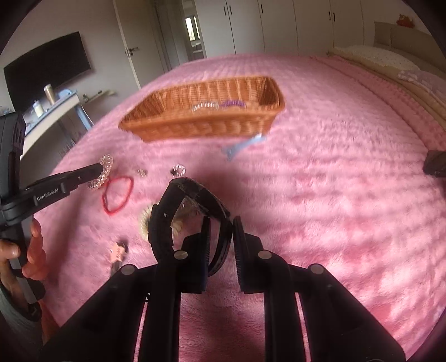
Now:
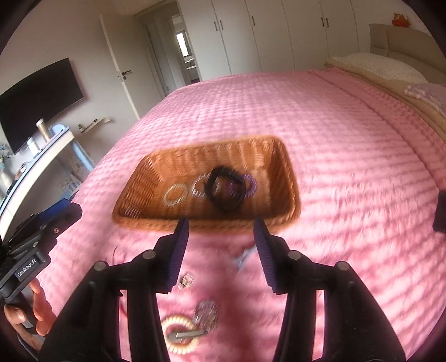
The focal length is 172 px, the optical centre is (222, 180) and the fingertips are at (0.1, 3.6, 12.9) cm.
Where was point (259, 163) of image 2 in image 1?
[253, 98]
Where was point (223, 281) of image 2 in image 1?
[214, 169]
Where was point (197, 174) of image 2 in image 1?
[198, 104]
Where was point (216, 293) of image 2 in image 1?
[206, 178]
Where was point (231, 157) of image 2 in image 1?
[229, 91]
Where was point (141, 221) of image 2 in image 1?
[144, 122]
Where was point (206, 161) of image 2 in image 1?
[207, 95]
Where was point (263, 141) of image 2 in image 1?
[257, 79]
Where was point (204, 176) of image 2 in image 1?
[204, 104]
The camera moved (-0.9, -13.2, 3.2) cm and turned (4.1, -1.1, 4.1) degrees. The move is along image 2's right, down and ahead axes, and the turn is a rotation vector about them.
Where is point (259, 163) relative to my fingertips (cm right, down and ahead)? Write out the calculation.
Same point in image 1: (253, 98)
Lens distortion: too large to triangulate
Estimated depth: about 33.1 cm
Right of the camera: about 7.4 cm
Down from the camera: about -3.4 cm
From the fingertips = (right, down, depth) - fingertips = (7.4, -3.4, 33.1) - (0.1, 3.6, 12.9) = (7.3, -7.0, 20.2) cm
Would the fingertips close on that exact spot? no
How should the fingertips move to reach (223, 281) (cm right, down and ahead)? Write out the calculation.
Same point in image 1: (214, 169)
Lens distortion: too large to triangulate
Estimated depth: about 19.8 cm
Right of the camera: about 0.2 cm
Down from the camera: about 13.3 cm
From the fingertips = (right, down, depth) - fingertips = (0.2, 13.3, 19.8) - (0.1, 3.6, 12.9) = (0.1, 9.7, 6.9) cm
Would the fingertips close on that exact spot? no
